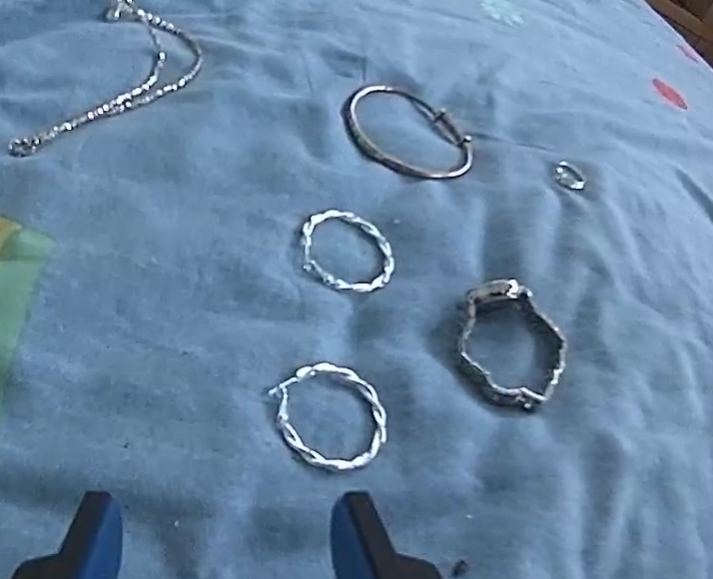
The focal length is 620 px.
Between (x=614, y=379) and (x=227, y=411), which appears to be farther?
(x=614, y=379)

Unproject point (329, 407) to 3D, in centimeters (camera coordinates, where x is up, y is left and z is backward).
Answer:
(-3.9, 0.9, -20.2)

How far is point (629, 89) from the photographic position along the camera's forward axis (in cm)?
49.7

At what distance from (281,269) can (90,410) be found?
0.295 feet

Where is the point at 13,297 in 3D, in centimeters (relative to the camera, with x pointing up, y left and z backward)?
(-0.1, 11.4, -18.3)

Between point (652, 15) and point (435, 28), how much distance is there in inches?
26.54

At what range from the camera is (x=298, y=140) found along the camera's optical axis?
0.909 ft

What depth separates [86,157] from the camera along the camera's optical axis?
0.231m

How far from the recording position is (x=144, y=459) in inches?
6.66

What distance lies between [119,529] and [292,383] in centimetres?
10.0

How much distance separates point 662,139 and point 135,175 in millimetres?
404

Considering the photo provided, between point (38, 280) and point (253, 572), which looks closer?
point (253, 572)

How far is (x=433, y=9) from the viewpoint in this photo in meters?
0.438

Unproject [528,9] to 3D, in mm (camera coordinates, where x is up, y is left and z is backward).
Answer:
(274, -180, -548)

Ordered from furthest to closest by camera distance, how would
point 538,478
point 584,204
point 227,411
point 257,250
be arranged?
point 584,204
point 257,250
point 538,478
point 227,411

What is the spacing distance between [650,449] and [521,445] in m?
0.067

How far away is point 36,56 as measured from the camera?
0.261 m

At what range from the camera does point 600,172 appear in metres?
0.350

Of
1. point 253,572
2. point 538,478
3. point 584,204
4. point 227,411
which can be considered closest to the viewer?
point 253,572

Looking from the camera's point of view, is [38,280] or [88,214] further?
[88,214]

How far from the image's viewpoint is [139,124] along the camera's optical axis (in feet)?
0.826

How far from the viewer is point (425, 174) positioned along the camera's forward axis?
0.294 meters

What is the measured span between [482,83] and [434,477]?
10.42 inches
